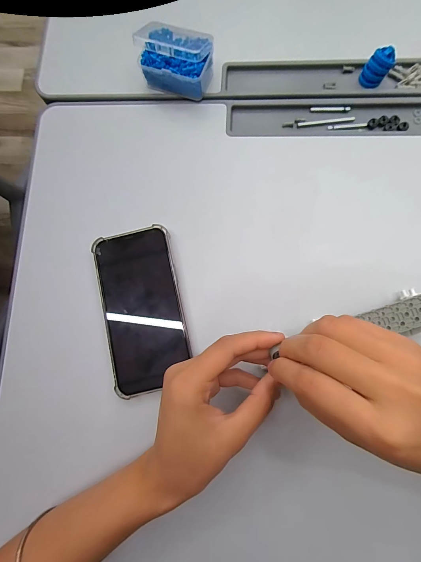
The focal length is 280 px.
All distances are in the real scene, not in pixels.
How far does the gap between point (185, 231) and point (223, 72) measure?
7.62 inches

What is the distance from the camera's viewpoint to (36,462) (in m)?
0.349

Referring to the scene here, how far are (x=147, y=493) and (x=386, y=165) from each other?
373 mm

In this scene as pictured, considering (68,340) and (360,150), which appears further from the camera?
(68,340)

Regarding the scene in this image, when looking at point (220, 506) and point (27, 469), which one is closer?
point (220, 506)

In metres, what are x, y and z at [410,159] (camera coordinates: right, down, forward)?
(0.212, -0.129, 0.299)

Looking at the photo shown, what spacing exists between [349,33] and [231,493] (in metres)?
0.523

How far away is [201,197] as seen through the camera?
1.013 feet

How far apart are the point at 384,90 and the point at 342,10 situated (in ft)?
0.401

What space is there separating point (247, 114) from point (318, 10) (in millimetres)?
169

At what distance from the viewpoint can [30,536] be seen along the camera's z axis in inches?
9.02

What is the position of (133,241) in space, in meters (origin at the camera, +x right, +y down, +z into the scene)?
(-0.080, -0.041, 0.292)

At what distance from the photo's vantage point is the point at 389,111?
30.7cm

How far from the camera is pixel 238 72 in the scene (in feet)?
1.063

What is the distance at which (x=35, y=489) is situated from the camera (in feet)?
1.145

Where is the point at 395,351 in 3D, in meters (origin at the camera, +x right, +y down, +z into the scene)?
(0.101, 0.038, 0.153)

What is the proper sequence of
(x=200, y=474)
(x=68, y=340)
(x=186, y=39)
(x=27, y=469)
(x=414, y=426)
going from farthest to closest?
(x=68, y=340)
(x=27, y=469)
(x=186, y=39)
(x=200, y=474)
(x=414, y=426)

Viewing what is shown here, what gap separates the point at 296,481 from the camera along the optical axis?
0.893ft

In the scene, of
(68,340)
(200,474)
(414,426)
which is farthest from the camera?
(68,340)

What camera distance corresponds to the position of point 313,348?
0.161 metres

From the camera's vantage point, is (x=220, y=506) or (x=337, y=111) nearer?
(x=220, y=506)

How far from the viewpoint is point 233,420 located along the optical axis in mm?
198

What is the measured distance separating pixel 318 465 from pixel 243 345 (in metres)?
0.171
